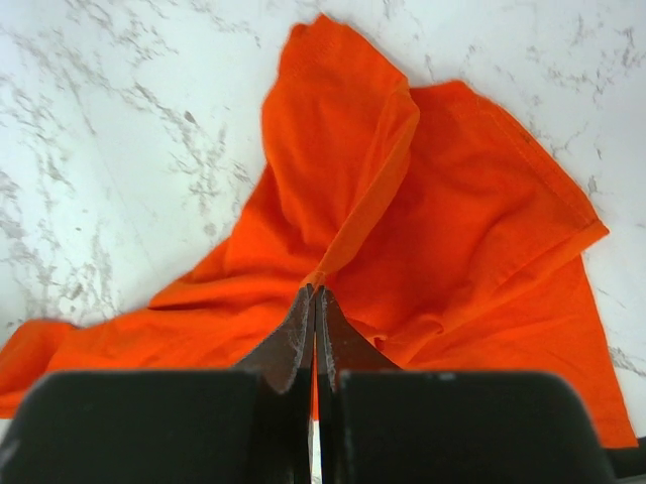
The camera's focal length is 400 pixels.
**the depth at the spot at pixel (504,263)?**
Somewhere near 26.3 cm.

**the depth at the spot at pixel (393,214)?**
Somewhere near 28.9 cm.

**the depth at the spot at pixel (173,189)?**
Somewhere near 38.0 cm.

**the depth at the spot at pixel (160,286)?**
Somewhere near 39.6 cm.

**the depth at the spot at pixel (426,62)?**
Somewhere near 29.3 cm.

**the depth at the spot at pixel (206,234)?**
Somewhere near 37.2 cm.

